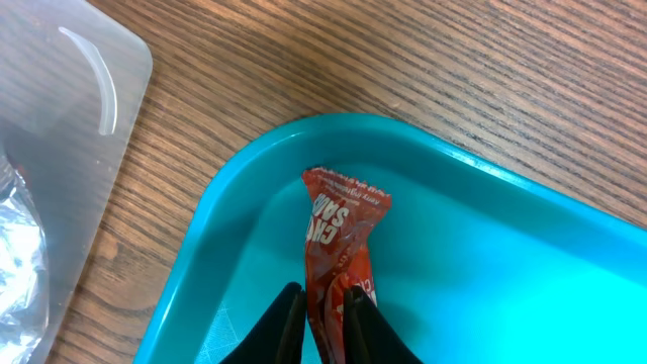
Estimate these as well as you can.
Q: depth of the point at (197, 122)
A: 115 mm
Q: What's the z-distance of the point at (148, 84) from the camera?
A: 114 mm
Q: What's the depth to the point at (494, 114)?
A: 107 mm
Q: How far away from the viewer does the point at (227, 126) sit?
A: 115 mm
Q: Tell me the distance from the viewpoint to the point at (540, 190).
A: 95 mm
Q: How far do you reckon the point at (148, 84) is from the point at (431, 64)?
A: 97 mm
